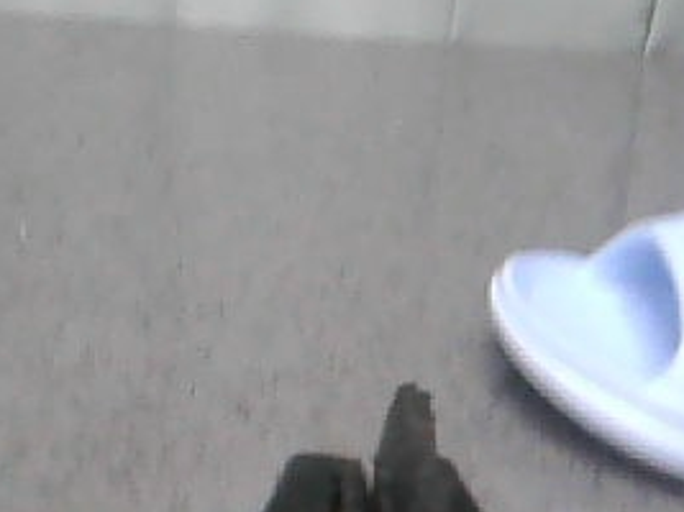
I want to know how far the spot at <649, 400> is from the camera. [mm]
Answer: Around 323 mm
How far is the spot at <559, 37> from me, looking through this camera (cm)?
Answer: Around 74.5 cm
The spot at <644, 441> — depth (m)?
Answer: Around 0.323 m
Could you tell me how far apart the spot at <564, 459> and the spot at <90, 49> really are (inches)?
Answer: Around 17.4 in
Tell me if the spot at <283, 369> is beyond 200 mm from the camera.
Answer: Yes
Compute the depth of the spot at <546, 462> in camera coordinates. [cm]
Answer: Around 33.2 cm
